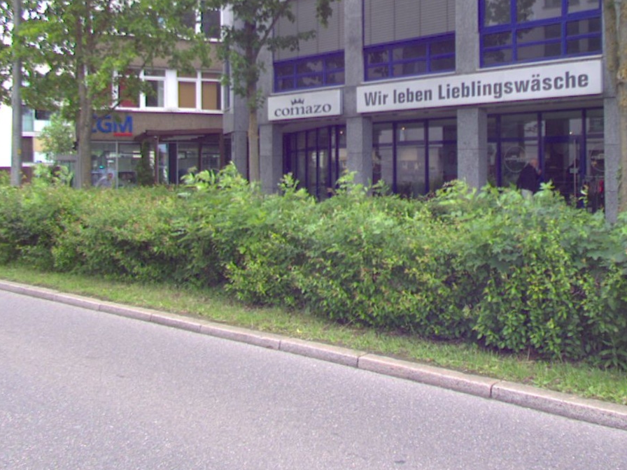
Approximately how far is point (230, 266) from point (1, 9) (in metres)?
21.7

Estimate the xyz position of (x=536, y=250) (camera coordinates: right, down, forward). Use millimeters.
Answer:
(1706, 110, 5275)

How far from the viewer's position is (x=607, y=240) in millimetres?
5348

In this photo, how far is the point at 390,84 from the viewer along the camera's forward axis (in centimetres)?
1819

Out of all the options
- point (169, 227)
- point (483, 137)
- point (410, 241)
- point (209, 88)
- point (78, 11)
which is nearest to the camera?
point (410, 241)

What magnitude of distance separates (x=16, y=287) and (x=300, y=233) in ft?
16.7

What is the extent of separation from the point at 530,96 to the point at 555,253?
11.1m

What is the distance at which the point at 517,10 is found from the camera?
15887 millimetres

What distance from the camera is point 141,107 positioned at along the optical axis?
31866 mm

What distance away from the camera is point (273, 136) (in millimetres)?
21936

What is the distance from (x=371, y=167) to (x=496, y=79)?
190 inches

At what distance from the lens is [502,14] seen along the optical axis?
1783 centimetres

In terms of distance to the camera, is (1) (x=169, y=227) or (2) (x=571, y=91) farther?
(2) (x=571, y=91)

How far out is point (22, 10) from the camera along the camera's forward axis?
24424 mm

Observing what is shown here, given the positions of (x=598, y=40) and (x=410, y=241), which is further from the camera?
(x=598, y=40)

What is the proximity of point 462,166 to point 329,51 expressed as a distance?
562 centimetres

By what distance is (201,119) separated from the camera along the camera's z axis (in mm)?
32628

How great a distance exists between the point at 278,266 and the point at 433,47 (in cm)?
1174

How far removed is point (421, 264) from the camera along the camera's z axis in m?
6.11

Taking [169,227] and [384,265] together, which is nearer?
[384,265]

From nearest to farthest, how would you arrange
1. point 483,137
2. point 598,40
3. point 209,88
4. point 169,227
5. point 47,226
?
point 169,227 → point 47,226 → point 598,40 → point 483,137 → point 209,88

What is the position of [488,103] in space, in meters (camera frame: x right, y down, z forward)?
(4.21, -3.06, 16.37)

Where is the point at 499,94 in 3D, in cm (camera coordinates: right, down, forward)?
(440, -320, 1595)
